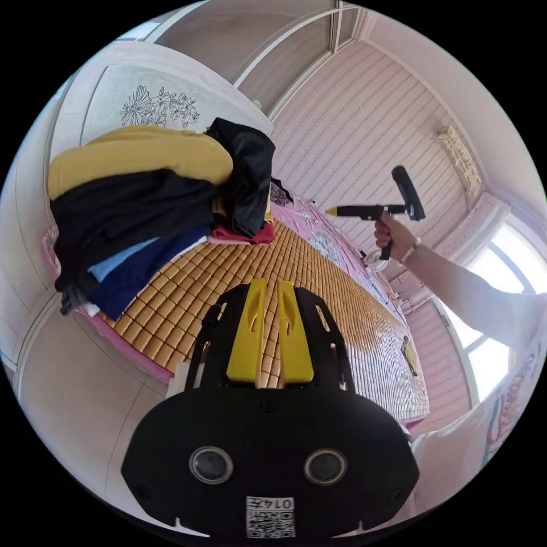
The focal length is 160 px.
Could you estimate how far pixel (352, 254) is from the camera?
Options: 379.0 centimetres | 144.2 centimetres | 233.8 centimetres
Answer: 144.2 centimetres
depth from camera for pixel (182, 275)
Options: 23.4 centimetres | 33.0 centimetres
Answer: 33.0 centimetres
Who's closer to the camera, pixel (181, 338) or pixel (375, 191)?
Options: pixel (181, 338) | pixel (375, 191)
Answer: pixel (181, 338)
Let me know the depth of pixel (138, 339).
Options: 20.1 centimetres | 4.4 centimetres | 2.0 centimetres | 9.4 centimetres
Answer: 20.1 centimetres
Is pixel (396, 336) less than 190 centimetres away from where the picture was taken?
Options: No | Yes
Answer: Yes
How much distance separates the camera from pixel (390, 324)?
Options: 97.7 centimetres | 51.3 centimetres
Answer: 97.7 centimetres
What distance is there between pixel (352, 254) and pixel (390, 324)?
Options: 52.7 centimetres | 147.9 centimetres | 74.4 centimetres | 104.9 centimetres
Answer: 74.4 centimetres
